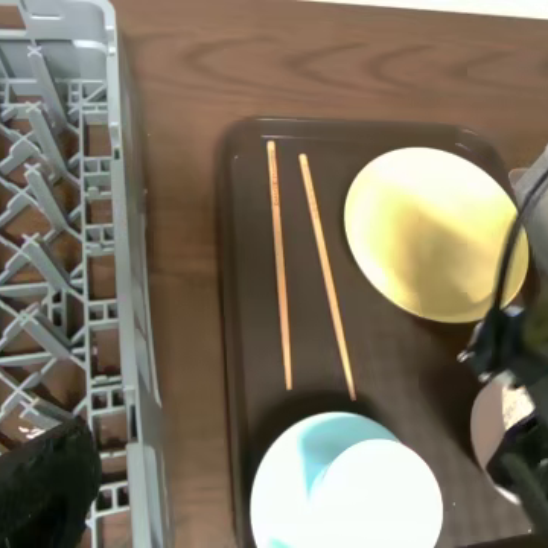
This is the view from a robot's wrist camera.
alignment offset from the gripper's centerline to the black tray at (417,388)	Right: 79 mm and down: 200 mm
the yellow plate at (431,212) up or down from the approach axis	Down
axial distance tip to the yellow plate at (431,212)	399 mm
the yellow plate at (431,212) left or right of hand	Right
